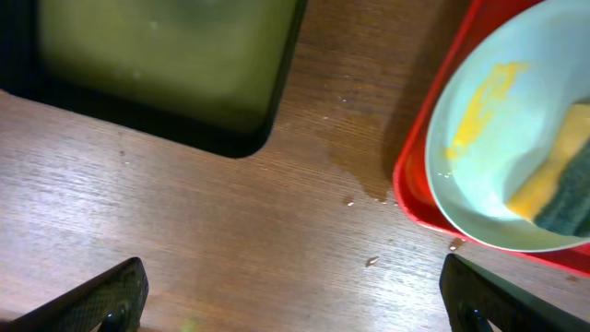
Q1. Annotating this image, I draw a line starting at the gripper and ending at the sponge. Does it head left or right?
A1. Right.

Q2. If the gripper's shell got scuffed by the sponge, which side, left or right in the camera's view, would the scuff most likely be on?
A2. Right.

